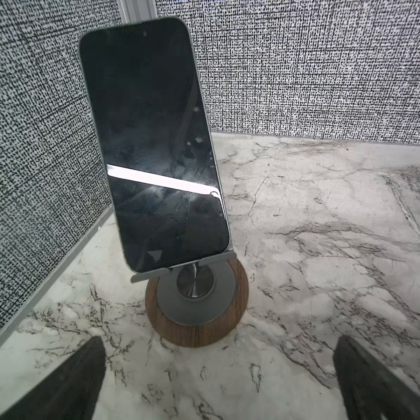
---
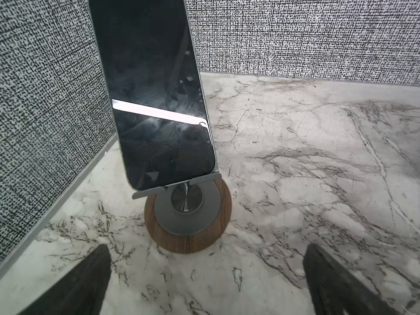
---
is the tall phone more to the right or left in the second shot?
left
